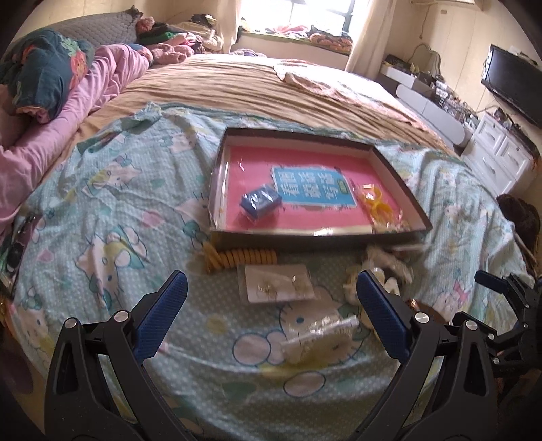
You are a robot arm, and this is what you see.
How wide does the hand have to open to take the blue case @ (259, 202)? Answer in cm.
About 3.2 cm

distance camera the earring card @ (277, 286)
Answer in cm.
About 18.6 cm

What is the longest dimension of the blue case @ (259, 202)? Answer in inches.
About 1.8 in

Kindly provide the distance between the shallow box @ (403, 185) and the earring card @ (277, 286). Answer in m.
About 0.283 m

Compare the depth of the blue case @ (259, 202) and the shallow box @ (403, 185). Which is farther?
The shallow box

